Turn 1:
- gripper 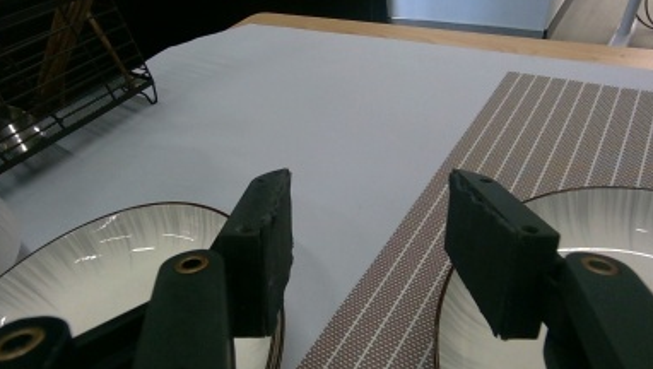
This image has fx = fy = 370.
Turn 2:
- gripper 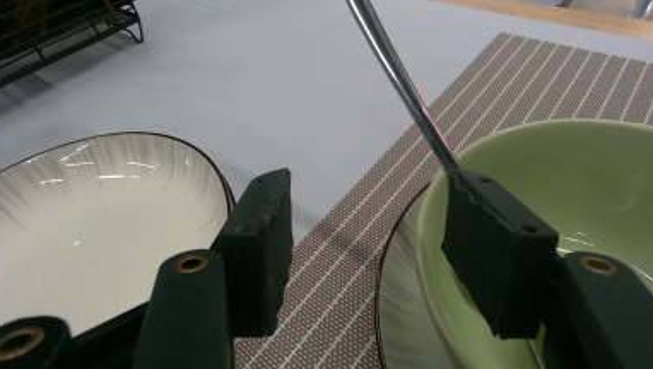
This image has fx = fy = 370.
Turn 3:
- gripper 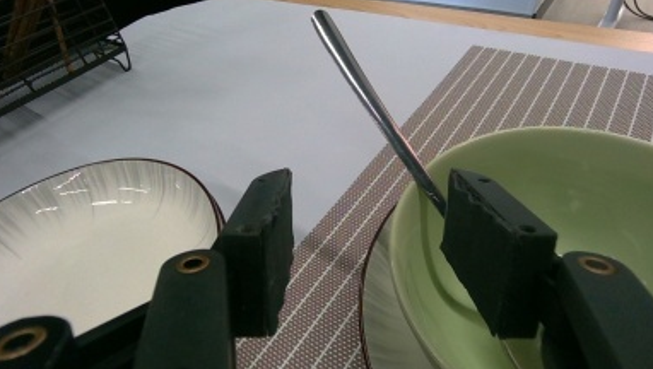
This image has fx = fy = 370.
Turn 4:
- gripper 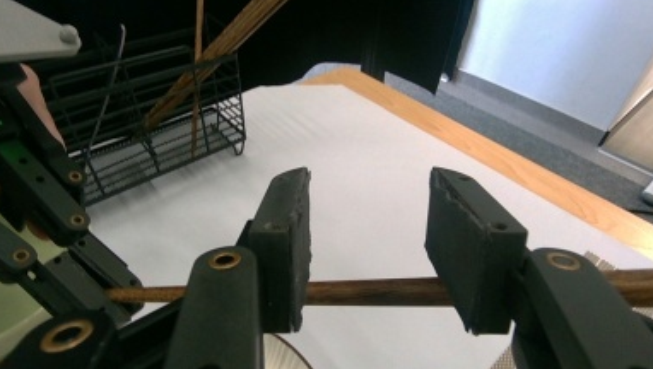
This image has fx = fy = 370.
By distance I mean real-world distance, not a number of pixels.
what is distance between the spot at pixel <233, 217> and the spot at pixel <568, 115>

1.698 meters.

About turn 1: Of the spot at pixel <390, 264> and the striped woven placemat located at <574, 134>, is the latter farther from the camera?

Yes.

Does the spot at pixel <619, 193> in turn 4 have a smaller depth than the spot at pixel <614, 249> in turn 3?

No.

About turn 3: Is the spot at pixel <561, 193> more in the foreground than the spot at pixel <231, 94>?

Yes.

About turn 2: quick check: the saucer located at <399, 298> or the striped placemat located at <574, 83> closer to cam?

The saucer.

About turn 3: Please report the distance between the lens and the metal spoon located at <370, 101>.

0.148 meters.

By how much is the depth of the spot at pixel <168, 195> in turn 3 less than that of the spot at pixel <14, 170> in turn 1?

0.145 meters.

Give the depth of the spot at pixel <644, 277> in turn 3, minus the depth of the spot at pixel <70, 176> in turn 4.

-0.031 meters.

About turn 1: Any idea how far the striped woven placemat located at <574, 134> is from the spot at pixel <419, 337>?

0.194 meters.

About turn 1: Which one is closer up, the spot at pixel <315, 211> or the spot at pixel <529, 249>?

The spot at pixel <529, 249>.

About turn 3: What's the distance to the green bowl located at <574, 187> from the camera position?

0.158 meters.

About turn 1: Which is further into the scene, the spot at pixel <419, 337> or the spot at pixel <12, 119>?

The spot at pixel <12, 119>.

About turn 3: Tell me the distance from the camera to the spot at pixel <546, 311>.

0.067 meters.

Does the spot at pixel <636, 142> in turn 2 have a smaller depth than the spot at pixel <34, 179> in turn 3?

Yes.

